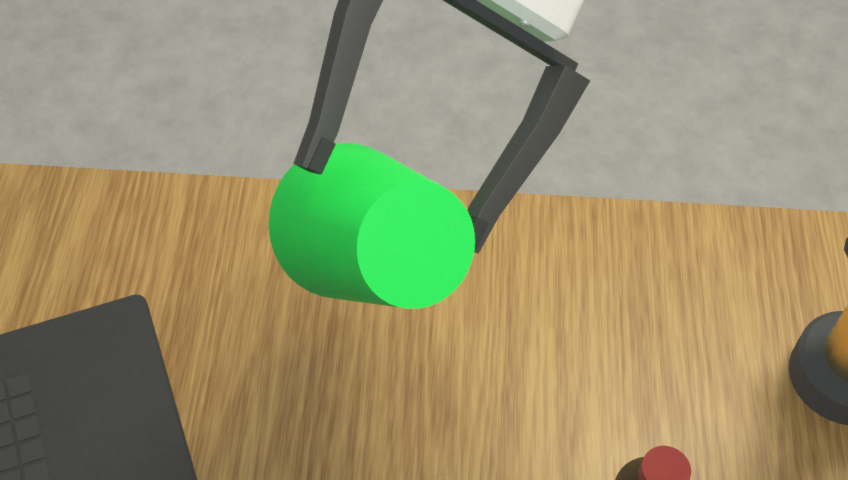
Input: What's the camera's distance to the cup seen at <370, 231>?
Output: 513 mm
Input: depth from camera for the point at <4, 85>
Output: 2313 mm
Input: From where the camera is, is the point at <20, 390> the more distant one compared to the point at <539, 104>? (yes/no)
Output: yes
